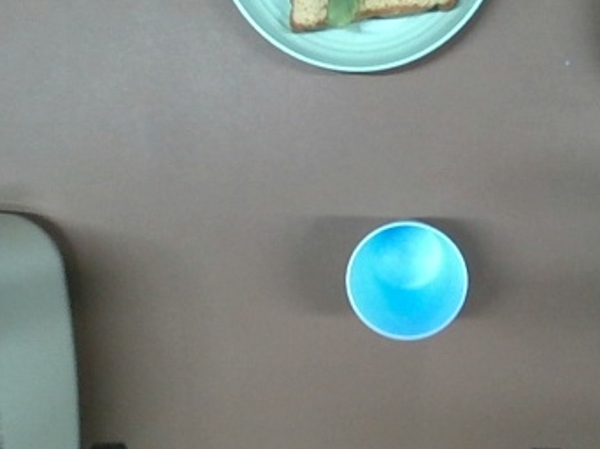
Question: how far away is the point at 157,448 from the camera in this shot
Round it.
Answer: I'd say 57cm.

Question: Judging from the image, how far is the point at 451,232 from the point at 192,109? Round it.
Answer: Around 21cm.

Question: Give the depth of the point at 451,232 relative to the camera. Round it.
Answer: Approximately 50cm.

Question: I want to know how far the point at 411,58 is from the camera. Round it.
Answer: Roughly 46cm from the viewpoint.

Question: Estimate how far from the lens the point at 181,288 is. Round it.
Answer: Around 54cm.

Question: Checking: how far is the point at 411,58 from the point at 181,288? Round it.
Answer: My estimate is 25cm.

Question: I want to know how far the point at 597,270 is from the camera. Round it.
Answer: It's roughly 49cm from the lens.

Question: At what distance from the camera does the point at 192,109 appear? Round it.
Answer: Around 52cm.

